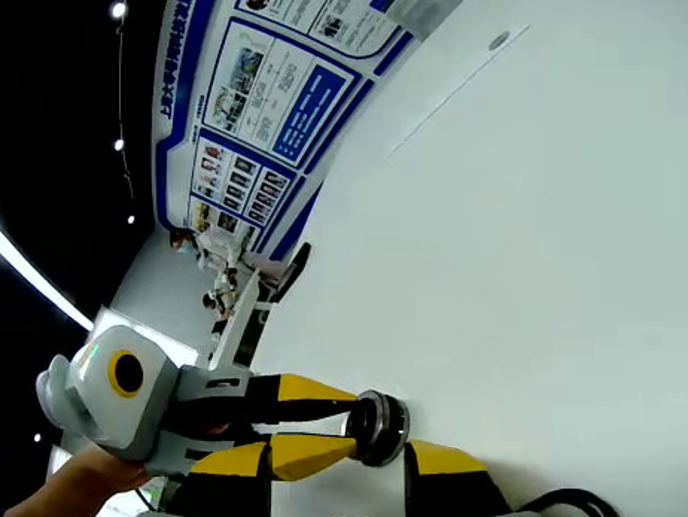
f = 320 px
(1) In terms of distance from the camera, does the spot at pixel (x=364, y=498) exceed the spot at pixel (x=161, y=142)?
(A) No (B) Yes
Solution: (A)
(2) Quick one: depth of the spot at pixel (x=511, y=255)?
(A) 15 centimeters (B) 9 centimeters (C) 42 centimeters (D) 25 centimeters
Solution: (A)
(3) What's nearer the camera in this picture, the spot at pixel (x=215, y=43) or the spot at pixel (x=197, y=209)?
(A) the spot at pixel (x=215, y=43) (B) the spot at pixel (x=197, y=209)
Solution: (A)
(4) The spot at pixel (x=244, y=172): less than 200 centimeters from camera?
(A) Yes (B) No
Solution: (B)
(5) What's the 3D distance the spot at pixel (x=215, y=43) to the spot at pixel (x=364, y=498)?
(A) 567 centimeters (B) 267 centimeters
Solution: (B)
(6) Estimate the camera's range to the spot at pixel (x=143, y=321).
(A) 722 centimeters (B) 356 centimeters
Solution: (B)
